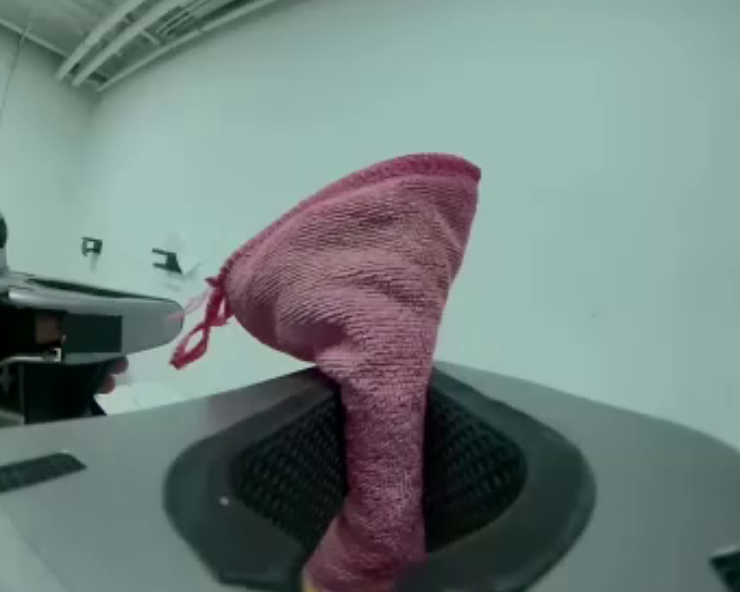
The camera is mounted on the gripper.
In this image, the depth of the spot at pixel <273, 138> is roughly 1284 millimeters.
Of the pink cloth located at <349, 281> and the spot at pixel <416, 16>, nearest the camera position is the pink cloth located at <349, 281>.
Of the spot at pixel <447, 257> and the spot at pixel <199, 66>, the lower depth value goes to the spot at pixel <447, 257>.
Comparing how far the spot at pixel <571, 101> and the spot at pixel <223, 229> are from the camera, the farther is the spot at pixel <223, 229>.
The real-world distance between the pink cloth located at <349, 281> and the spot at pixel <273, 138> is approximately 1425 millimeters.
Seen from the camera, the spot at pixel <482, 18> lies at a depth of 875 millimeters.
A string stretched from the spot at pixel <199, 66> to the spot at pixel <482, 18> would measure 1707 millimeters.
